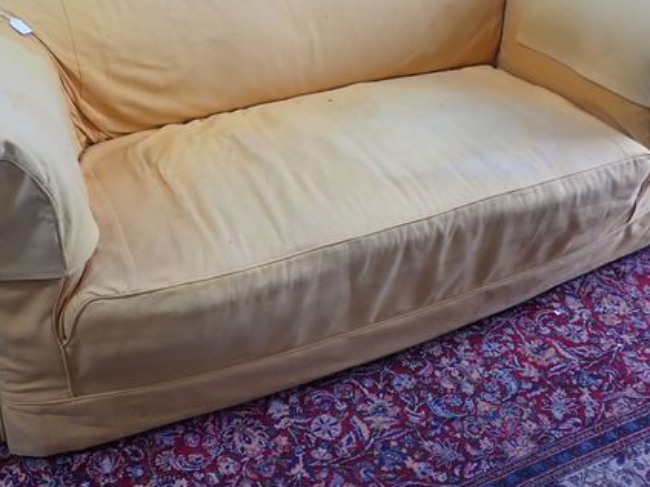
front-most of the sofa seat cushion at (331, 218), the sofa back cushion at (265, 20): the sofa seat cushion
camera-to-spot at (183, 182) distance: 2.5 m
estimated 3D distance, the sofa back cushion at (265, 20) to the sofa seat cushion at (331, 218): 0.6 m
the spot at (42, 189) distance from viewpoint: 2.1 m
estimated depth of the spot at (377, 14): 3.0 m
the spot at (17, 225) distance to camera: 2.1 m
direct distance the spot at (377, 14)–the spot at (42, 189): 1.2 m
